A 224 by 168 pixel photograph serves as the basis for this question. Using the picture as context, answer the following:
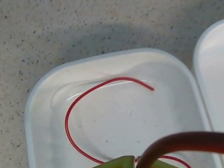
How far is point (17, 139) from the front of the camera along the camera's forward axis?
11.35 inches

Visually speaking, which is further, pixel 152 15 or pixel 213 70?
pixel 152 15

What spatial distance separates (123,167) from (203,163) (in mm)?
189

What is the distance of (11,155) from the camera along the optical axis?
0.284 m

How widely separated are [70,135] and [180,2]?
22.1cm

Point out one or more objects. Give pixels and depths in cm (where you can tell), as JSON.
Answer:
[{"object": "tray", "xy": [33, 118], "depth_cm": 23.2}, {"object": "red wire", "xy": [67, 113]}]

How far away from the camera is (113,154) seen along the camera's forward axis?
275 mm

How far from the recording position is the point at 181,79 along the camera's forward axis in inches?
9.53

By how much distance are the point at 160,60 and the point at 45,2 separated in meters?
0.182

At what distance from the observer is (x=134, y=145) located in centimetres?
27.6

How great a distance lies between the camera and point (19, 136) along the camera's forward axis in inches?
11.38

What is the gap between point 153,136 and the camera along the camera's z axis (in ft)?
0.909

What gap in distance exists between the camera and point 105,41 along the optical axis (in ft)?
1.024

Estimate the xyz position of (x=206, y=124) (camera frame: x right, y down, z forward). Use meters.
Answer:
(0.086, 0.037, 0.216)

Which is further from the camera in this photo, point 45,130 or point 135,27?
point 135,27

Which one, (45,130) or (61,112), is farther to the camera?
(61,112)

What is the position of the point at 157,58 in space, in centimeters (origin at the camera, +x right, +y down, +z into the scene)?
(4.6, -2.6, 24.3)

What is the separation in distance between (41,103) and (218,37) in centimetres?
20.0
